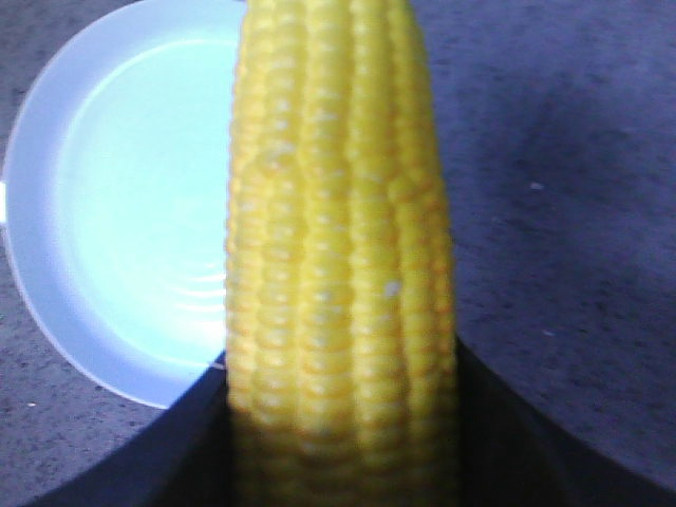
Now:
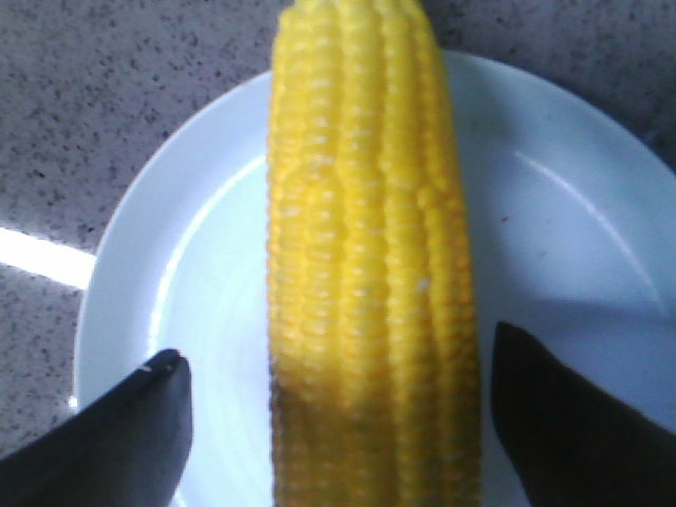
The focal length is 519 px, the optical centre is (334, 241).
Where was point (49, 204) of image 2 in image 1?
out of view
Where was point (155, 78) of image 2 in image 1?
out of view
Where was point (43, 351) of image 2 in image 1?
out of view
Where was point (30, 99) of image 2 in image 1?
out of view
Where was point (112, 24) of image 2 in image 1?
out of view
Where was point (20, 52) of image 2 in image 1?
out of view
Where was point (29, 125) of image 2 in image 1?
out of view
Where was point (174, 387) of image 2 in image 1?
on the gripper
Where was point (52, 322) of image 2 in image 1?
out of view
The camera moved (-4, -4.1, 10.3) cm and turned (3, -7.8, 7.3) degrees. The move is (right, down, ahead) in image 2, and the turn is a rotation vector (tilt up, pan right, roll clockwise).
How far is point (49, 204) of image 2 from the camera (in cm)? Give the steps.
Match in image 1: out of view, so can't triangulate
Depth ≈ 20.1 cm
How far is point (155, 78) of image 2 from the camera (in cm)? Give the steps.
Match in image 1: out of view, so can't triangulate
Depth ≈ 18.5 cm
